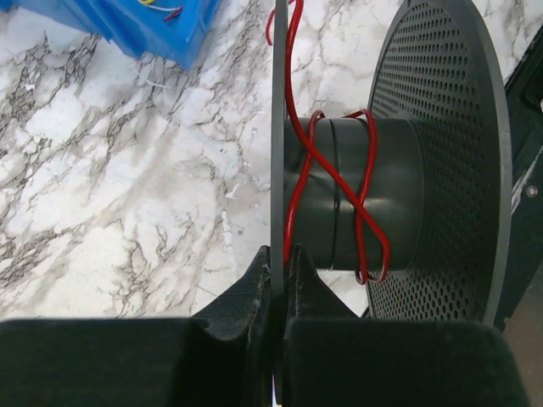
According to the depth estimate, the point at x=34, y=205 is 371 mm from the camera.
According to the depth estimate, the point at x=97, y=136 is 377 mm from the camera.
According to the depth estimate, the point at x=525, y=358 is 351 mm from the camera.
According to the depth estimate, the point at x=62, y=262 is 365 mm from the camera.
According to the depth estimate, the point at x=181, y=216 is 369 mm from the camera.
